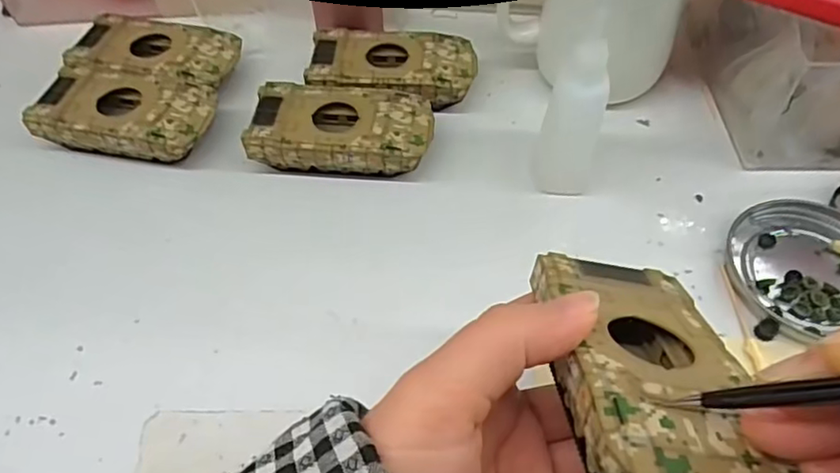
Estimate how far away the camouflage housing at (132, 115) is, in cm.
34.2
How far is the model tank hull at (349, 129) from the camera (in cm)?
33.5
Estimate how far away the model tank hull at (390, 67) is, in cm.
36.5
